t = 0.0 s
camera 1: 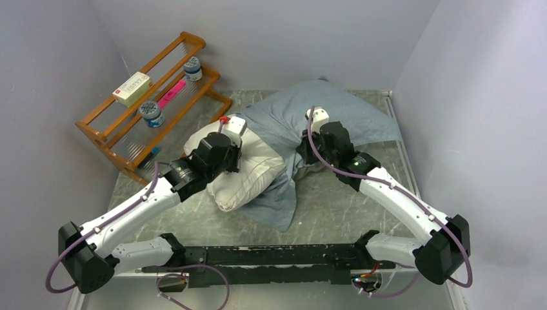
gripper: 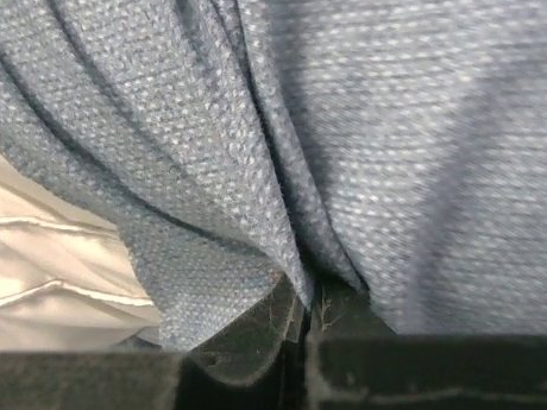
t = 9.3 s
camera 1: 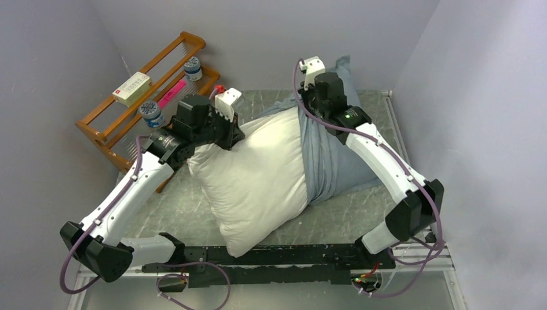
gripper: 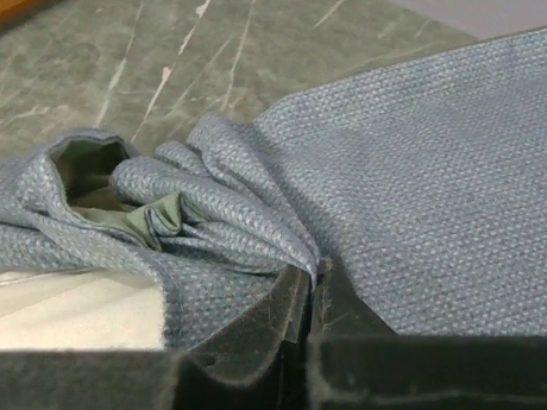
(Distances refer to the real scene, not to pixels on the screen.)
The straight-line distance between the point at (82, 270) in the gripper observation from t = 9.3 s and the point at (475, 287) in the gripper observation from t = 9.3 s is 12.5 centimeters.
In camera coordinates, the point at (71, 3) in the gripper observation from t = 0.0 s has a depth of 11.8 centimeters.
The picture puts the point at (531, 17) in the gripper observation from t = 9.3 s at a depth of 45.7 centimeters.
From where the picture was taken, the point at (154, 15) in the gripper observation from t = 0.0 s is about 10.8 centimeters away.
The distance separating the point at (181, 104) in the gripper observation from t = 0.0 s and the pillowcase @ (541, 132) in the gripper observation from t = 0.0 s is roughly 7.0 centimeters.
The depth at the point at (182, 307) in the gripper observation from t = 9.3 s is 14.7 centimeters.
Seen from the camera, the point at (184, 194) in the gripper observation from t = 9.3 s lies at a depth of 16.7 centimeters.
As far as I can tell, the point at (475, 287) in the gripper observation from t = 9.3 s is 16.4 centimeters from the camera.
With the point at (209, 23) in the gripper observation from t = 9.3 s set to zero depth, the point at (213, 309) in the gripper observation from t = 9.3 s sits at -34.9 centimeters.
